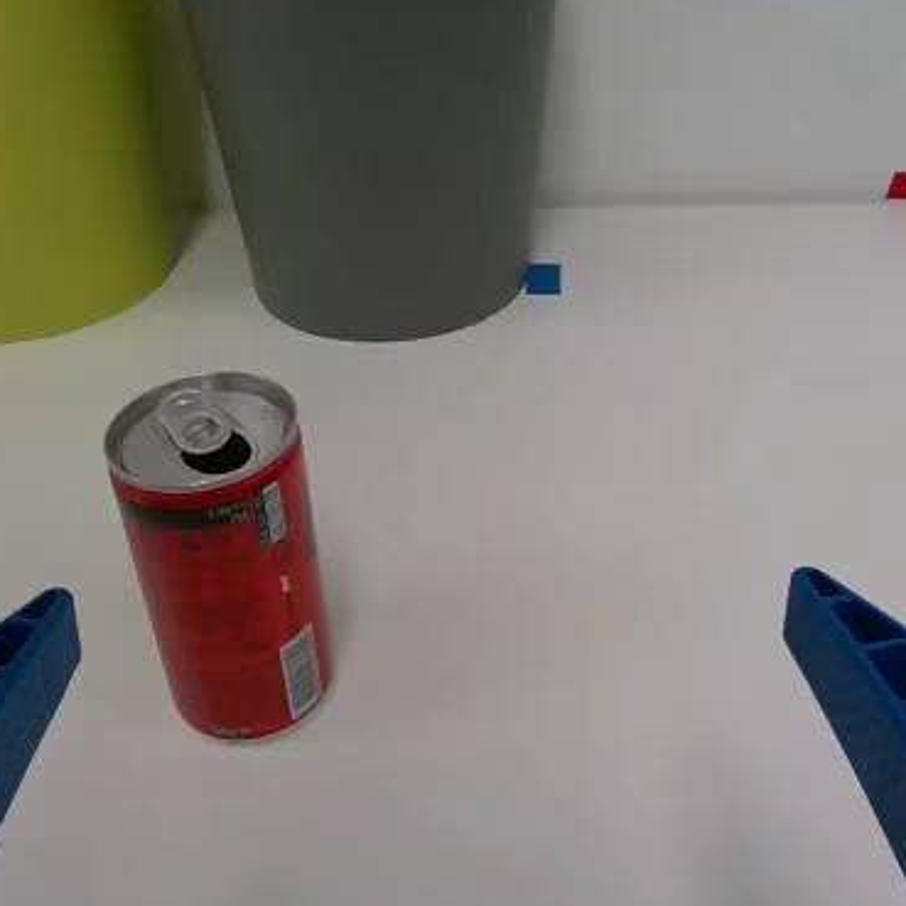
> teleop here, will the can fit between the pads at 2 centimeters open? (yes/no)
no
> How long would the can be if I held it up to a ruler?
11.1 centimeters
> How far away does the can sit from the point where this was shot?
24.4 centimeters
